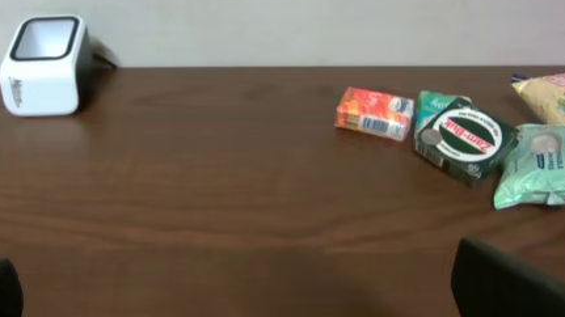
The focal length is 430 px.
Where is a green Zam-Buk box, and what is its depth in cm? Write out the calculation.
Location: (466, 142)
Endpoints: (446, 170), (482, 112)
Apparent size = sqrt((482 - 446)**2 + (170 - 112)**2) = 68 px
True size ~ 6.5 cm
Distance from the camera = focal length * true size / apparent size = 430 * 6.5 / 68 = 41.1 cm
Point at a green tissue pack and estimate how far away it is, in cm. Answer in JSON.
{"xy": [549, 161], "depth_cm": 34.3}
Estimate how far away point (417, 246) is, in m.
0.318
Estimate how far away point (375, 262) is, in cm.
30.7
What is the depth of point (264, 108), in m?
0.512
